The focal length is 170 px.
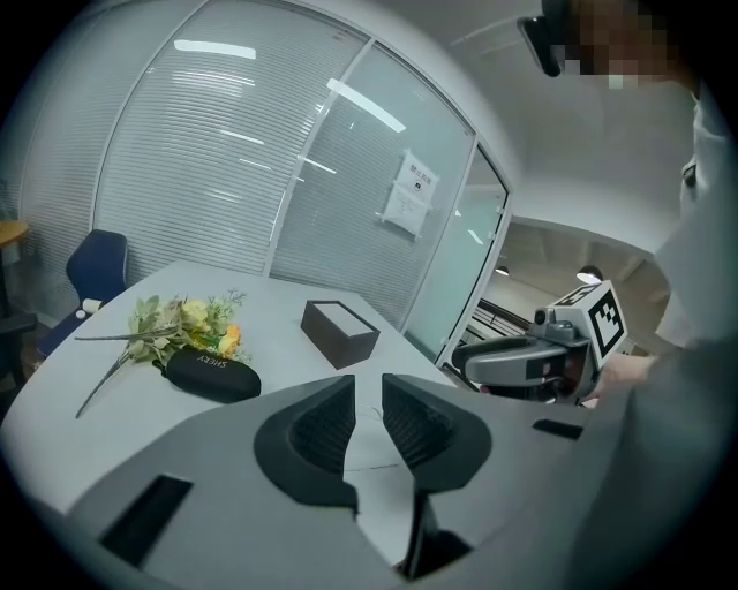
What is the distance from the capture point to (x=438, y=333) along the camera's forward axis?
193.4 cm

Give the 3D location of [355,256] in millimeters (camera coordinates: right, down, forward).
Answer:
(-76, -214, 1030)

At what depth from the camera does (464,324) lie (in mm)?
2019

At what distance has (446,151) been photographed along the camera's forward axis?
103.8cm

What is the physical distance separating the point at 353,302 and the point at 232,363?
2.352 feet

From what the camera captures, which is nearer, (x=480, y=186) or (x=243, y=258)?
(x=243, y=258)

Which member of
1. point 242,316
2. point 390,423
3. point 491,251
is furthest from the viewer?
point 491,251

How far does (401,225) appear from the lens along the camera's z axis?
3.549 feet

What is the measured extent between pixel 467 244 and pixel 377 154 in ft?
4.203

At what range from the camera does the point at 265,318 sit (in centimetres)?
48.9

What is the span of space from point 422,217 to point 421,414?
49.93 inches

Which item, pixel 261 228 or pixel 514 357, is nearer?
pixel 514 357

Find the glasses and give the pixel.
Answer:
[377, 466]

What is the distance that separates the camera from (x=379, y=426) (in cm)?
28.6

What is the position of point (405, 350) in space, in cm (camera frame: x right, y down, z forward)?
(13.6, 21.8, 61.5)

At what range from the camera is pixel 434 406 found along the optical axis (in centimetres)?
6.6

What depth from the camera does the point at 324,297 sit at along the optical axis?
2.755 ft

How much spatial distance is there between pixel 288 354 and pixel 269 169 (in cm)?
80.6
